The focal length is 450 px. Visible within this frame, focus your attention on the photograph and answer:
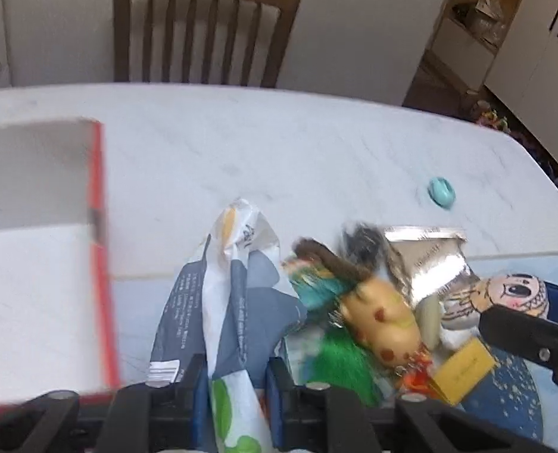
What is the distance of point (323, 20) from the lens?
1.213m

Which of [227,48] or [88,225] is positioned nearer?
[88,225]

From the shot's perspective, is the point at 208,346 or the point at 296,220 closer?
the point at 208,346

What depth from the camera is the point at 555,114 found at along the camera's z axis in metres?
2.033

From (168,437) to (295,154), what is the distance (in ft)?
1.436

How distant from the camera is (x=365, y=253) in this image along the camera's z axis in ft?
1.269

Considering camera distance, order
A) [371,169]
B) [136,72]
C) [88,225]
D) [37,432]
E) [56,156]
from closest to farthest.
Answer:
1. [37,432]
2. [56,156]
3. [88,225]
4. [371,169]
5. [136,72]

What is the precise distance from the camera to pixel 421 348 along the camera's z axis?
0.322m

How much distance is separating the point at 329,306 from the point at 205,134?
0.266m

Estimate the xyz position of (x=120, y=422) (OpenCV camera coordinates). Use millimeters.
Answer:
(-31, 39, 78)

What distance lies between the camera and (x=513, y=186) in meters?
0.603

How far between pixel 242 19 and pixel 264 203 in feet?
2.652

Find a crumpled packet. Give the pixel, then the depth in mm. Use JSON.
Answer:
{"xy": [228, 308], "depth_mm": 141}

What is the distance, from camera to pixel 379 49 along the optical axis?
4.367 ft

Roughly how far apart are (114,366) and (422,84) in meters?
2.851

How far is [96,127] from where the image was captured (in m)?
0.298

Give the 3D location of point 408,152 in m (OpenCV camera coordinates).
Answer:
(0.174, -0.101, 0.577)

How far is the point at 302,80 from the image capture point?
1.355 metres
